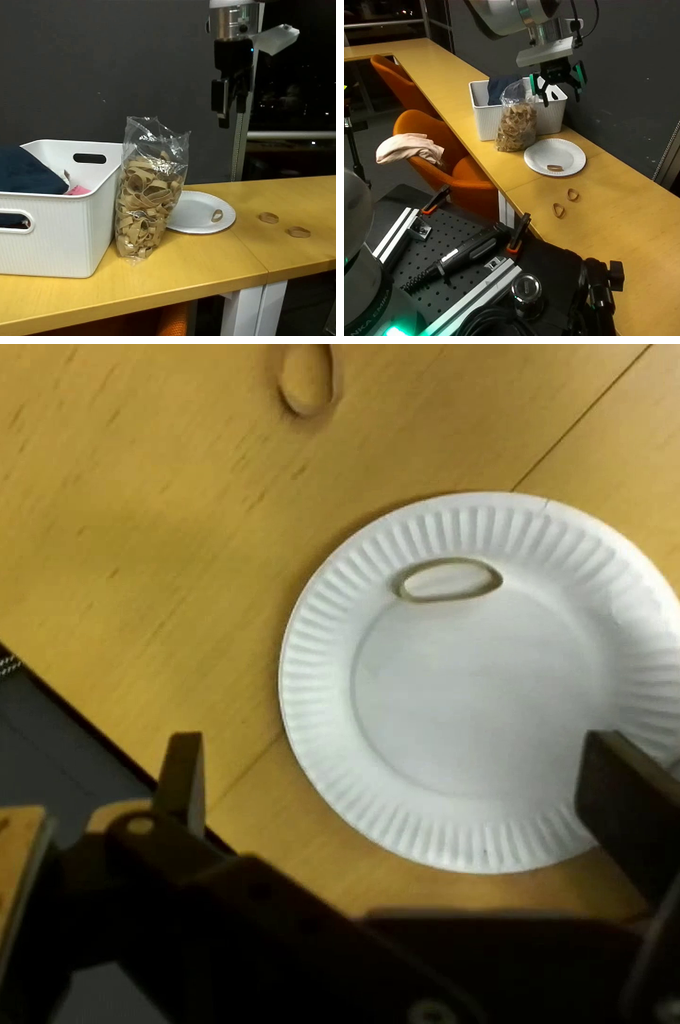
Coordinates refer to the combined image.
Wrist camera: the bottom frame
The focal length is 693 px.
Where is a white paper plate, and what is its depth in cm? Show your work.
Position in the image: (480, 694)
Edges: (346, 822), (621, 535)
Apparent span = √((621 - 346)² + (822 - 535)²) = 397 px
Physical span ≈ 23.3 cm
Distance from the camera = focal length · physical span / apparent span = 693 · 23.3 / 397 = 40.7 cm
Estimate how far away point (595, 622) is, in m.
0.377
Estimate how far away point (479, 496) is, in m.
0.366
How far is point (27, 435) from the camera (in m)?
0.451
